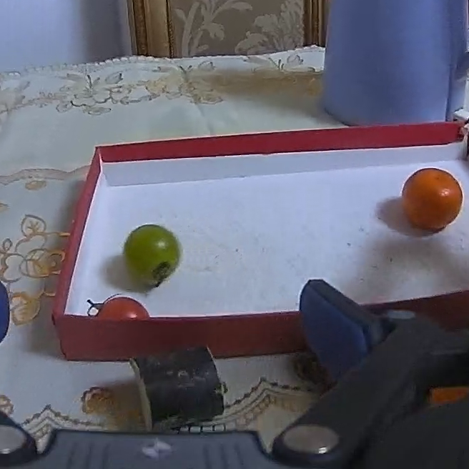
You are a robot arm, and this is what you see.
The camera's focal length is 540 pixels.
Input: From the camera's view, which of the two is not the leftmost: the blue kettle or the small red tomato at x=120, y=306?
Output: the blue kettle
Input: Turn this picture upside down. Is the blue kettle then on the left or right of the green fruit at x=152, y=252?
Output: left
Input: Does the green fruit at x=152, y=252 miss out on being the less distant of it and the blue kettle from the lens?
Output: no
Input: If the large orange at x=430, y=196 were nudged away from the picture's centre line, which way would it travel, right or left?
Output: right
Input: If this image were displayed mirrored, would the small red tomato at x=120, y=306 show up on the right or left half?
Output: right
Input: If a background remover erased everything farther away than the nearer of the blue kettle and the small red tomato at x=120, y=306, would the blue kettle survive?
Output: no
